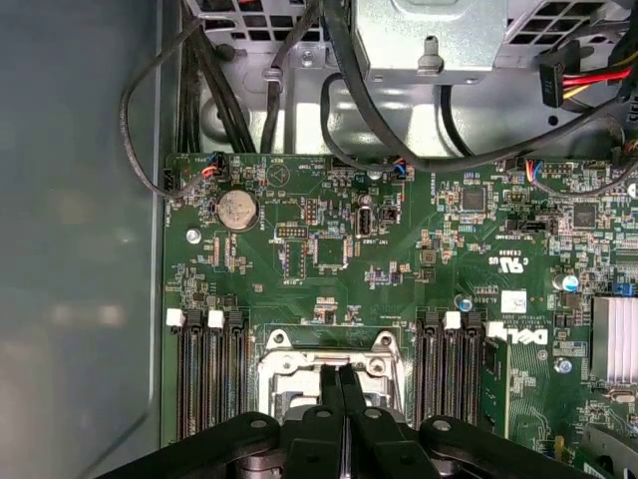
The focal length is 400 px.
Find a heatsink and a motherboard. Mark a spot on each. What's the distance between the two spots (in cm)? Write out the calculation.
Heatsink: at (614, 344), depth ~ 19.6 cm
Motherboard: at (473, 293), depth ~ 20.9 cm
Difference across the image ~ 7.1 cm
Depth difference = 20.9 - 19.6 = 1.3 cm
Straight-line distance = sqrt(difference across the image**2 + depth difference**2) = sqrt(7.1**2 + 1.3**2) = 7.2 cm
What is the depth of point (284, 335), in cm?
20.9
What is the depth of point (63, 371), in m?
0.137
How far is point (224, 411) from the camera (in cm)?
21.0
